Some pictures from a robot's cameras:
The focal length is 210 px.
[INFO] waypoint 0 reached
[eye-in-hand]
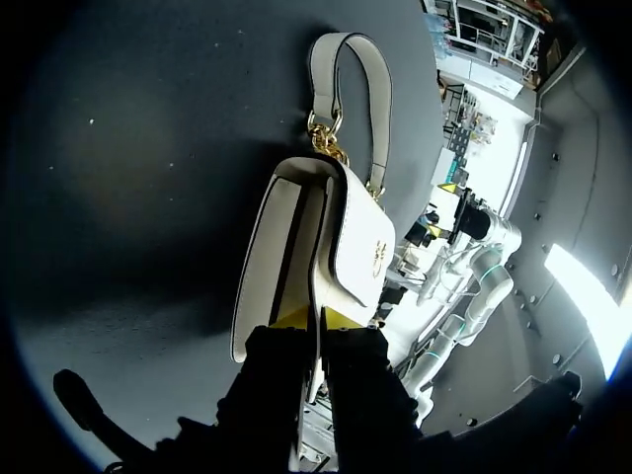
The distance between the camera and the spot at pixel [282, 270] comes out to 118 mm.
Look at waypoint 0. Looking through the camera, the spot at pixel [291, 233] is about 116 mm away.
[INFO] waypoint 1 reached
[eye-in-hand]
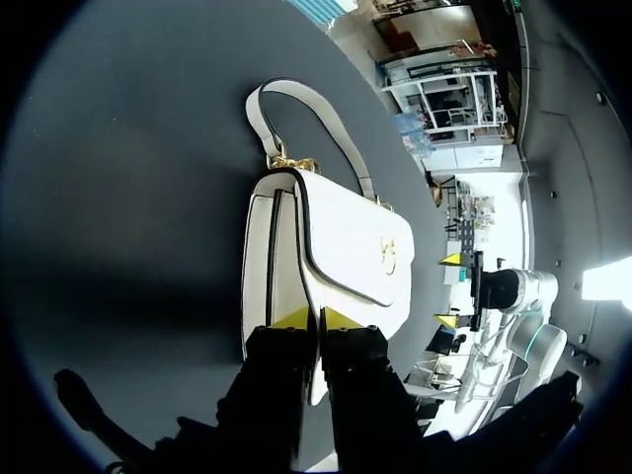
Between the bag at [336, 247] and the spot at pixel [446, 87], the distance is 3585 mm.
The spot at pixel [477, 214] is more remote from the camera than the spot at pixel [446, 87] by 1824 mm.
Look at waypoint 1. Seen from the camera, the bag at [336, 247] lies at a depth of 116 mm.
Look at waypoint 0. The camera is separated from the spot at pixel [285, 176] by 112 mm.
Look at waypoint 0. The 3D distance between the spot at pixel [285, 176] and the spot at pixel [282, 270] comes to 53 mm.
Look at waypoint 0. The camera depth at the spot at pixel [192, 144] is 71 mm.
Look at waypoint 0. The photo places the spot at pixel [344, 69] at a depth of 117 mm.
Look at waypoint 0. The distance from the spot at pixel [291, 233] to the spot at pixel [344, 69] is 125 mm.
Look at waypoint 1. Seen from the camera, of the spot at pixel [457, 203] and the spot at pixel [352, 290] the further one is the spot at pixel [457, 203].
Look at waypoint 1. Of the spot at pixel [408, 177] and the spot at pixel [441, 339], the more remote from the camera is the spot at pixel [441, 339].
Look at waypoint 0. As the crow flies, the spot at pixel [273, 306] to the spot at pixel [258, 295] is 11 mm.
